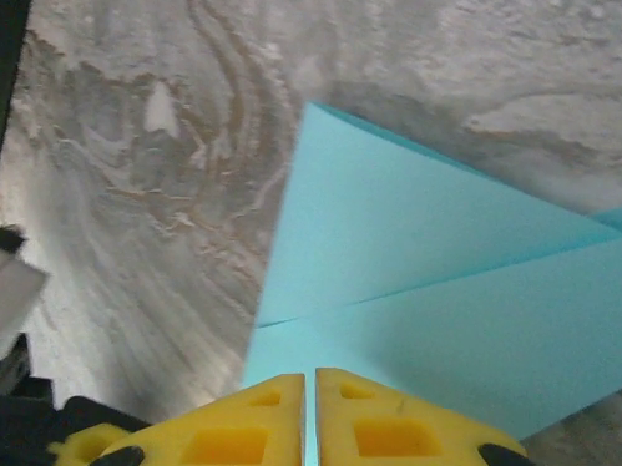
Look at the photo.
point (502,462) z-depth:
61 mm.
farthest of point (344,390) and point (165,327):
Point (165,327).
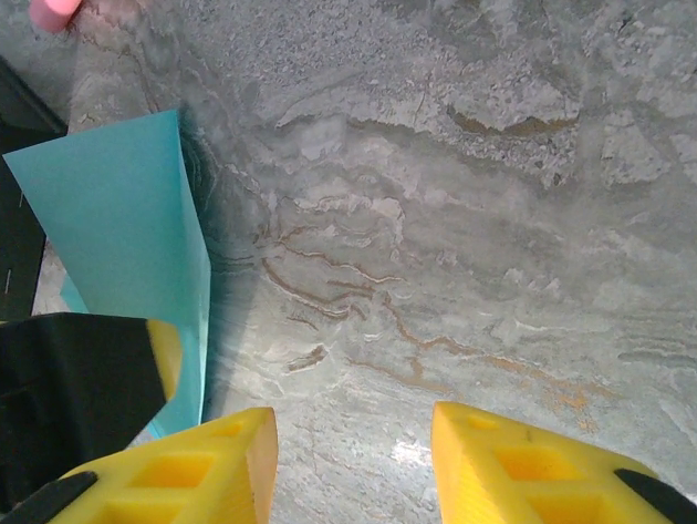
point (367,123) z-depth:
162 mm.
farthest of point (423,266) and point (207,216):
Point (207,216).
